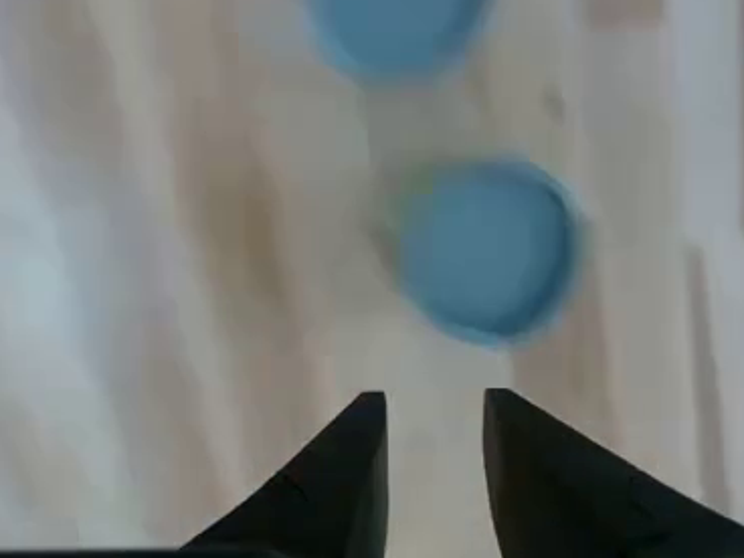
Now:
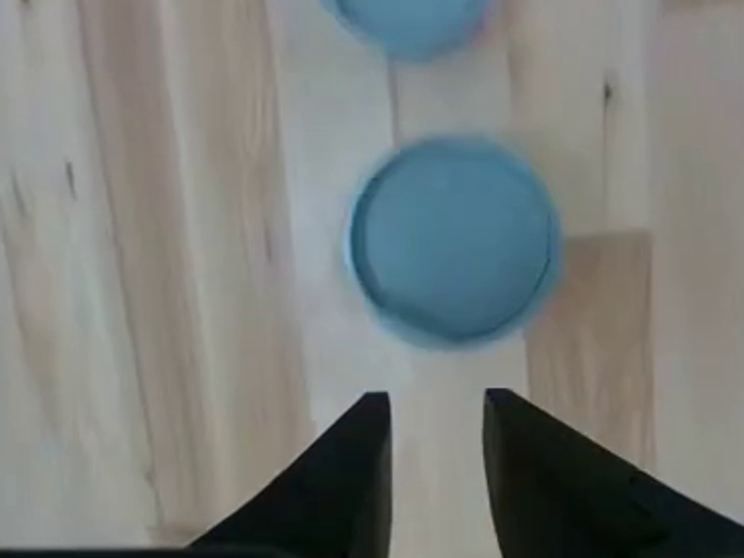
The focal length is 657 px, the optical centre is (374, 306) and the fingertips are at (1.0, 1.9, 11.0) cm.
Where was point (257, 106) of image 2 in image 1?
[236, 134]
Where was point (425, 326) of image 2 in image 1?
[462, 323]
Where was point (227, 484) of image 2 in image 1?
[234, 474]
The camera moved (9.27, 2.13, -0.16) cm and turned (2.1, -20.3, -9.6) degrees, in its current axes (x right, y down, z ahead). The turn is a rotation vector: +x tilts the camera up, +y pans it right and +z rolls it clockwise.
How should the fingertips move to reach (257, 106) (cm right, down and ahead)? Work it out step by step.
Match in image 1: (236, 134)
Lens distortion: small
With the camera's turn undone = (236, 134) rotated by (-2.1, 20.3, 9.6) degrees = (499, 159)
Parallax in x = 499 - 257 = 242 px
Pixels from centre = 499 - 374 = 125 px
Depth = (focal length × move right - pixels from centre × move ahead) / parallax = (657 × 9.27 - 125 × (-0.16)) / 242 = (6090.39 - (-20)) / 242 = 6110.39 / 242 = 25.2 cm
Right of the camera = (x - centre x) × depth / focal length = (257 - 374) × 25.2 / 657 = -4.5 cm
Down from the camera = (y - centre y) × depth / focal length = (106 - 306) × 25.2 / 657 = -7.7 cm
From the fingertips = (right, down, depth) - fingertips = (-4.5, -7.7, 25.2) - (1.0, 1.9, 11.0) = (-5.5, -9.6, 14.2) cm
Is that point where the fingertips would close? no
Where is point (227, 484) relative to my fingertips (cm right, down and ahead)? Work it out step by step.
Match in image 1: (234, 474)
Lens distortion: small
With the camera's turn undone = (234, 474) rotated by (-2.1, 20.3, 9.6) degrees = (440, 490)
Parallax in x = 440 - 227 = 213 px
Pixels from centre = 440 - 374 = 66 px
Depth = (focal length × move right - pixels from centre × move ahead) / parallax = (657 × 9.27 - 66 × (-0.16)) / 213 = (6090.39 - (-10.56)) / 213 = 6100.95 / 213 = 28.6 cm
Right of the camera = (x - centre x) × depth / focal length = (227 - 374) × 28.6 / 657 = -6.4 cm
Down from the camera = (y - centre y) × depth / focal length = (484 - 306) × 28.6 / 657 = 7.7 cm
From the fingertips = (right, down, depth) - fingertips = (-6.4, 7.7, 28.6) - (1.0, 1.9, 11.0) = (-7.4, 5.8, 17.6) cm
Is that point where the fingertips would close? no
